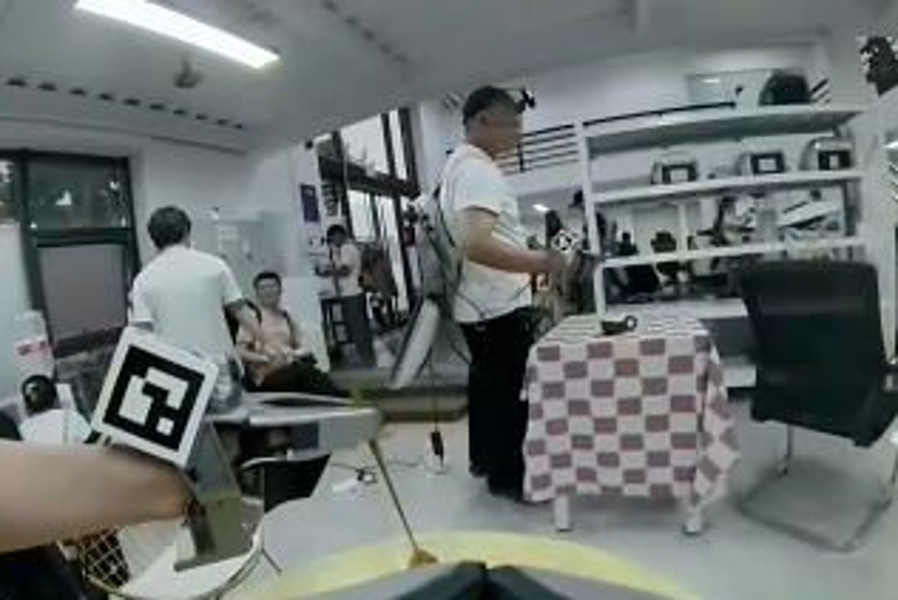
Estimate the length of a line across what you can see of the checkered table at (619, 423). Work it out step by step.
True size: about 71.3 cm
Edges: (527, 423), (731, 423)
Size in the image = 731 - 527 = 204 px
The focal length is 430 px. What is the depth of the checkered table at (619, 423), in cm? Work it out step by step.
Distance = focal length * true size / size in the image = 430 * 71.3 / 204 = 150.3 cm
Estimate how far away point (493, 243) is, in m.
1.471
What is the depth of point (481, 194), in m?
1.491
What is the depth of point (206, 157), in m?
3.581
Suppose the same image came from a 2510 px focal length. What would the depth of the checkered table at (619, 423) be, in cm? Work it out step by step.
Distance = focal length * true size / size in the image = 2510 * 71.3 / 204 = 877.3 cm
